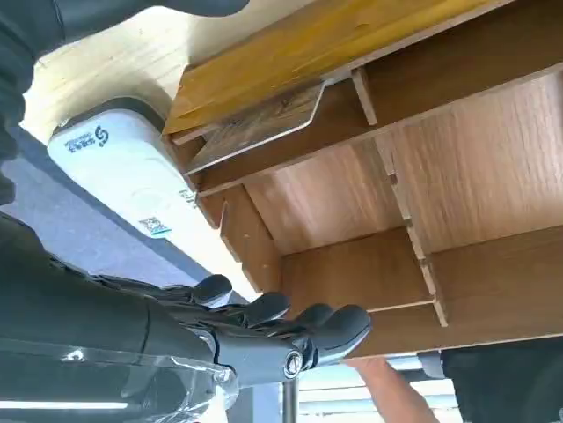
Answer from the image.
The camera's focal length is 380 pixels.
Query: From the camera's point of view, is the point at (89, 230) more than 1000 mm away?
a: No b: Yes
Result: b
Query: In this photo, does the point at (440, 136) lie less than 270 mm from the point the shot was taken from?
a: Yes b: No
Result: a
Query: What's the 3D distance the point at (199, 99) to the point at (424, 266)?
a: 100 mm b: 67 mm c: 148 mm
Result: c
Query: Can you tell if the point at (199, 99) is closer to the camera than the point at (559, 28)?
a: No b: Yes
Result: a
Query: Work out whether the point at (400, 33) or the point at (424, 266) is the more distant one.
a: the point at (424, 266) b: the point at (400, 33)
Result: a
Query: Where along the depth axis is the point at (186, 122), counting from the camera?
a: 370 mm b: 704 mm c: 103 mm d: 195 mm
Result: d
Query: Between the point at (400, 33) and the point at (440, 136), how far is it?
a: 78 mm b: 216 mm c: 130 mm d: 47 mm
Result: a
